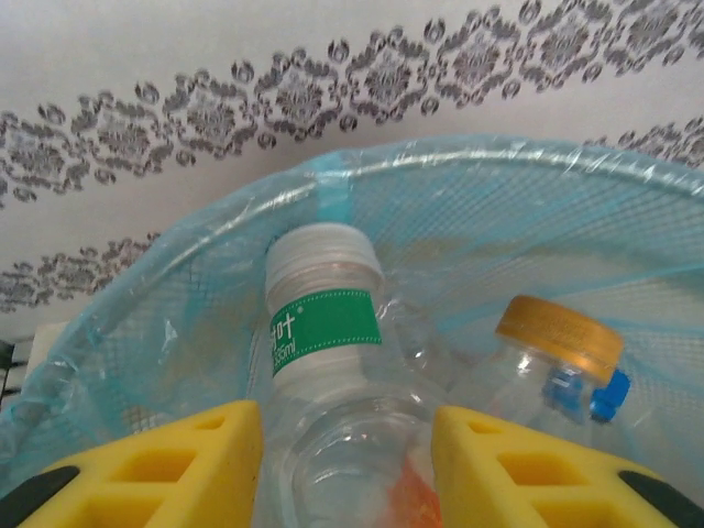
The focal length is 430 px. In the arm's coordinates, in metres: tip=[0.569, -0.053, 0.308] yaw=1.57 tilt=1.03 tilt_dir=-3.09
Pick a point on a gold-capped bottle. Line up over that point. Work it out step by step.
Gold-capped bottle: pixel (556, 336)
Where the gripper would land: (363, 472)
Error right in the image ≈ 0.065 m
Error up in the image ≈ 0.036 m
Image right, in the arm's axes = (cos(yaw), sin(yaw)) = (cos(1.57), sin(1.57)) = (0.001, 1.000)
Image up, in the arm's axes = (-sin(yaw), cos(yaw)) = (-1.000, 0.001)
Move = error right · image right + error up · image up = 0.065 · (0.001, 1.000) + 0.036 · (-1.000, 0.001) = (-0.036, 0.065) m
Goal = tip + move = (0.569, -0.053) + (-0.036, 0.065) = (0.533, 0.012) m
Distance to move = √((-0.036)² + 0.065²) = 0.074 m
Lined up already (within 0.02 m)? 0.074 ≥ 0.02, so no
